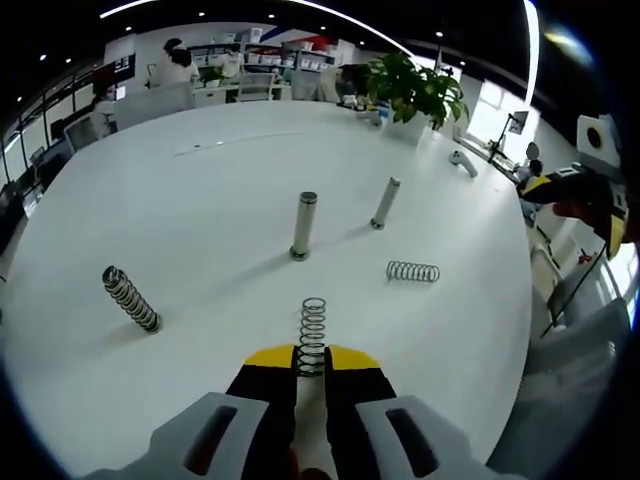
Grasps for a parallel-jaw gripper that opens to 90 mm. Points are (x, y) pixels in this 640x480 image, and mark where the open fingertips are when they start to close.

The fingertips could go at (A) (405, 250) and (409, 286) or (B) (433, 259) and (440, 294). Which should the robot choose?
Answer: A

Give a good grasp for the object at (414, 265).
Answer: [[410, 258], [418, 279]]

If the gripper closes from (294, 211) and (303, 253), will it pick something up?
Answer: Yes

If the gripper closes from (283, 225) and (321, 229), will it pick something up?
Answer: Yes

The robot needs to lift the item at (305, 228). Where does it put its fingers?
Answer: [[277, 216], [331, 246]]

